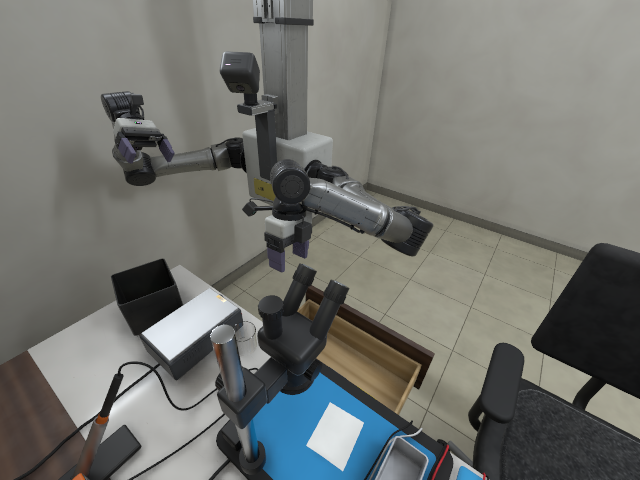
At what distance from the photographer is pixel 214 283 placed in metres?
1.865

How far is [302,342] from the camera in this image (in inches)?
17.11

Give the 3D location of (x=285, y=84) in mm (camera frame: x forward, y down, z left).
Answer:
(935, -487, 108)

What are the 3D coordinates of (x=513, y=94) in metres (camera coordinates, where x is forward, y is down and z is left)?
(2.113, -1.030, -1.369)

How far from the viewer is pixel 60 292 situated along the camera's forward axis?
118.2 cm

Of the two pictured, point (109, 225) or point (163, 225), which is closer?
point (109, 225)

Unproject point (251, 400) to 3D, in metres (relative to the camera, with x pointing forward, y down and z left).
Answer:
(0.383, 0.206, 0.088)

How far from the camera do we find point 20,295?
108.0 centimetres

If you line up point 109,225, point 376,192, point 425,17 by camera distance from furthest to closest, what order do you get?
point 376,192, point 425,17, point 109,225

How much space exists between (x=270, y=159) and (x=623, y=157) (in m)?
2.324

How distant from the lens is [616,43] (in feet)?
5.675

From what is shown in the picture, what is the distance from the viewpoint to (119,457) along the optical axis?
1.693 ft

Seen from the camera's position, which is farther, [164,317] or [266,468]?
[164,317]

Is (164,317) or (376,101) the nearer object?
(164,317)

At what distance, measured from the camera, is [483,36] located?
2067mm

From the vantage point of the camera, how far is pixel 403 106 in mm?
2596

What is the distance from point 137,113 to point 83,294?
2.884 feet

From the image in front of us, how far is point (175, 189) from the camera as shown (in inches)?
55.80

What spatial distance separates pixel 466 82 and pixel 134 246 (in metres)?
2.459

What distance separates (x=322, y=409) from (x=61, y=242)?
3.797 feet

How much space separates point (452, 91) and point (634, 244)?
1.685 m

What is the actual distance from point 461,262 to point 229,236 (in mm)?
1684

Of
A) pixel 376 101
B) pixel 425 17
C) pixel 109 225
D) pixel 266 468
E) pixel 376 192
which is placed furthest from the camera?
pixel 376 192
